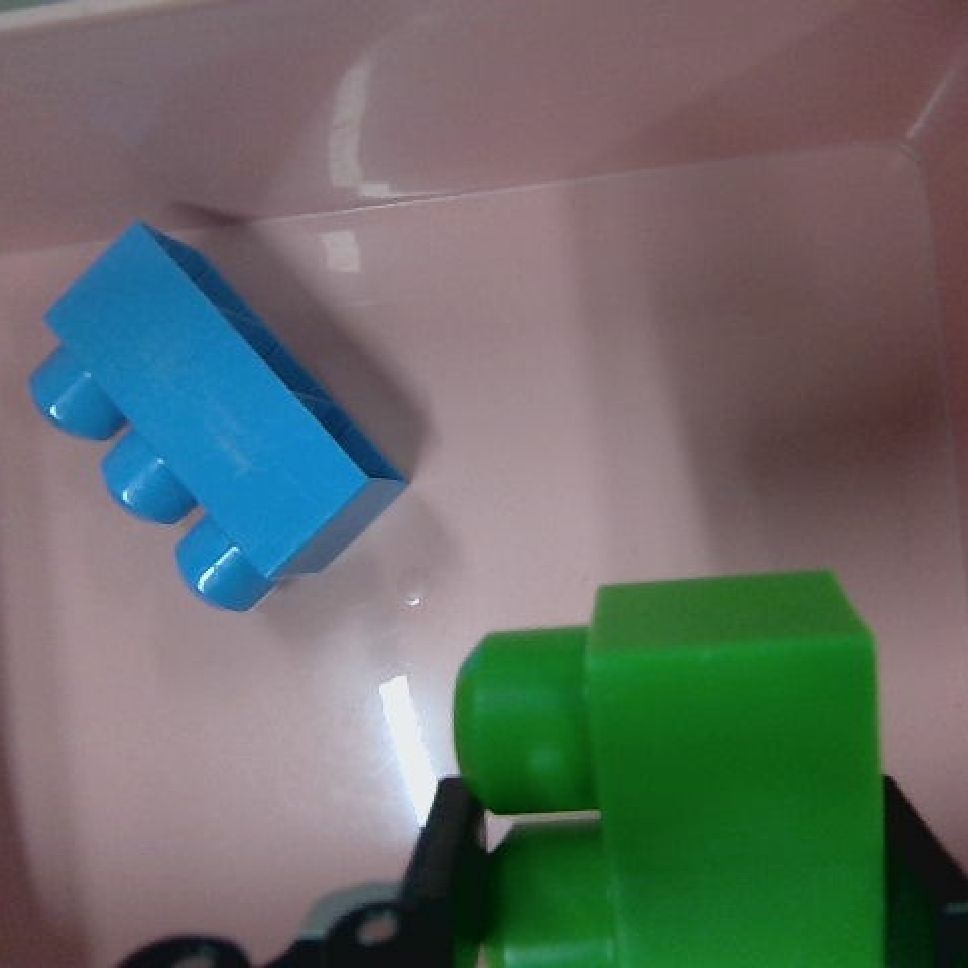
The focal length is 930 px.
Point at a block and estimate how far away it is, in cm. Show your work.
Pixel: (234, 438)
Edge pixels: (73, 285), (325, 563)
Apparent size = √((325 − 73)² + (563 − 285)²) = 375 px
Physical size ≈ 9.9 cm
Distance = focal length × physical size / apparent size = 930 × 9.9 / 375 = 24.6 cm
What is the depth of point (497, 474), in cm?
26.3
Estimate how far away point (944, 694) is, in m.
0.249
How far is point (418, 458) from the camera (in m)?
0.265
